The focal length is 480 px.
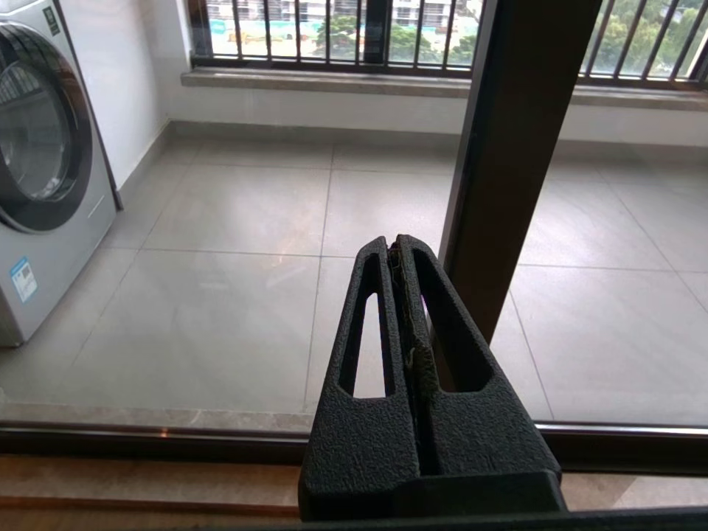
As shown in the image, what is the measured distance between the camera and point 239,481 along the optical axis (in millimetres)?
982

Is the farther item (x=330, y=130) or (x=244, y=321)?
(x=330, y=130)

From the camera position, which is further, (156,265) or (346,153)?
(346,153)

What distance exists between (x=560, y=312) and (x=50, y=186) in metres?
1.483

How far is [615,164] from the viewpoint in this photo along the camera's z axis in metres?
2.132

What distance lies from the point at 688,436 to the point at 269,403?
0.968 m

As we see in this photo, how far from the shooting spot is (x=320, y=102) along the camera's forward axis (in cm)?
211.5

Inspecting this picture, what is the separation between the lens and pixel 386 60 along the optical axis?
2171 mm

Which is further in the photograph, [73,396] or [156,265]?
[156,265]

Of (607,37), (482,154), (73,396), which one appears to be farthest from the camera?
(607,37)

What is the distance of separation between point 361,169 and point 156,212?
823 millimetres

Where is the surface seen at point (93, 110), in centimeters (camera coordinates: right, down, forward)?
(-81.5, -48.3, 147.5)

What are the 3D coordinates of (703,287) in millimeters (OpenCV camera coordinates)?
(1138, 71, 1553)

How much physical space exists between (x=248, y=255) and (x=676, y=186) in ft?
5.895

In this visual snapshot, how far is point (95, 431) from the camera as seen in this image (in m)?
1.044

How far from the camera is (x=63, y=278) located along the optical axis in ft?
4.410

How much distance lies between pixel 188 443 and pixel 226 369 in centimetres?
23.8

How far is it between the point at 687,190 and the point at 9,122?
7.795 feet

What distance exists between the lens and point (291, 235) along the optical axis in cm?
168.0

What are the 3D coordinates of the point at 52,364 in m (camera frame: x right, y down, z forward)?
(-0.776, 0.255, 1.214)

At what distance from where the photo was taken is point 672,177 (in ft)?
6.781

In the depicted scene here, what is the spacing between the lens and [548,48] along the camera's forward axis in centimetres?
47.9

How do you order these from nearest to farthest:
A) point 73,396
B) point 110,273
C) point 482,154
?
point 482,154 → point 73,396 → point 110,273
